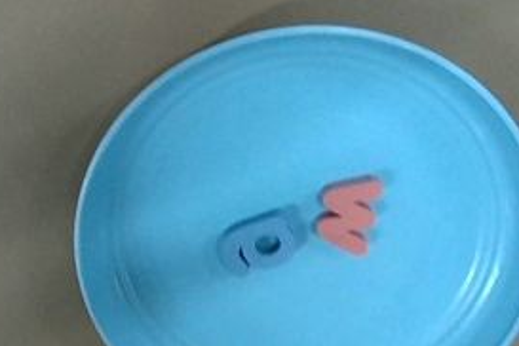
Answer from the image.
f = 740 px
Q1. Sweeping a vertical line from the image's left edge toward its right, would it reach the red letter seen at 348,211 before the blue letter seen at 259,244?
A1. No.

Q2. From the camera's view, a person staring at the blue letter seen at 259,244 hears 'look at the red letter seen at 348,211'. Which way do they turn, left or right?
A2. Right.

